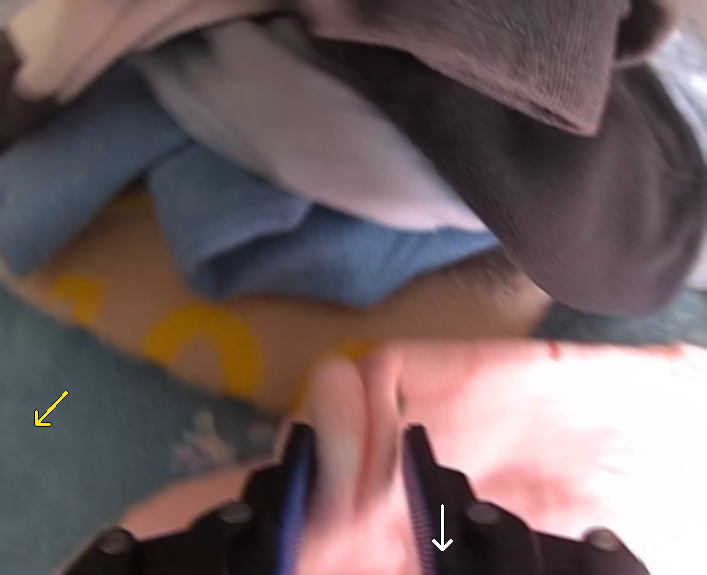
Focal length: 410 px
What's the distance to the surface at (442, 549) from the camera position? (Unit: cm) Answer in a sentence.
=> The surface at (442, 549) sits 6.4 centimetres from the camera.
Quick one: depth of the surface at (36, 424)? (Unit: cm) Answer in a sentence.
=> Along the camera's viewing axis, the surface at (36, 424) is 15.9 centimetres out.
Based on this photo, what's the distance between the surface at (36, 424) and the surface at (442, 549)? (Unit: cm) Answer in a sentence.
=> The real-world distance between the surface at (36, 424) and the surface at (442, 549) is approximately 21.2 centimetres.
